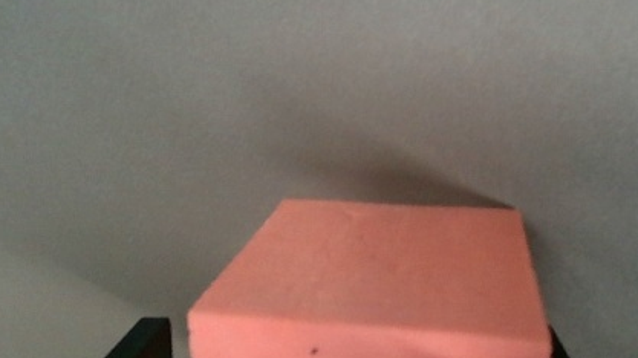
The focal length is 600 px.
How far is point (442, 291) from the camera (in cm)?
11.1
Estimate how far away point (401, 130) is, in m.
0.151
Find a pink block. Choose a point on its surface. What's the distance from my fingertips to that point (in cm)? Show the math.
Where the fingertips would meet: pixel (347, 353), depth ≈ 16.4 cm
Pink block: pixel (371, 340), depth ≈ 10.0 cm
Ahead = object depth - fingertip depth = 10.0 - 16.4 = -6.4 cm
Right of the fingertips ≈ 0.8 cm
Down from the fingertips ≈ -2.7 cm
Straight-line distance = √(ahead² + right² + down²) = √((-6.4)² + 0.8² + (-2.7)²) = 7.0 cm
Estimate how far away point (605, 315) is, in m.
0.156
